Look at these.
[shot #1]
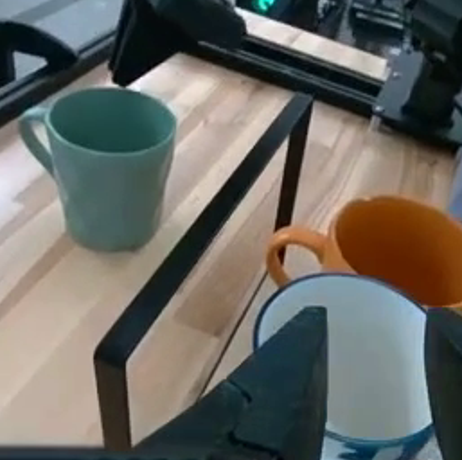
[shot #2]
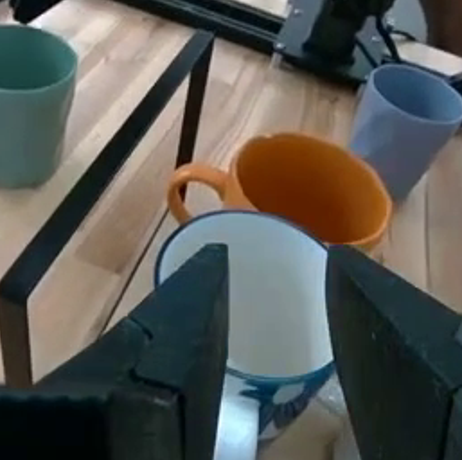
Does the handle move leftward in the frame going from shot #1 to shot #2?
yes
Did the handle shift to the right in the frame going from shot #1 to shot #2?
no
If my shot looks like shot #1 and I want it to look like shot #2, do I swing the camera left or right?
right
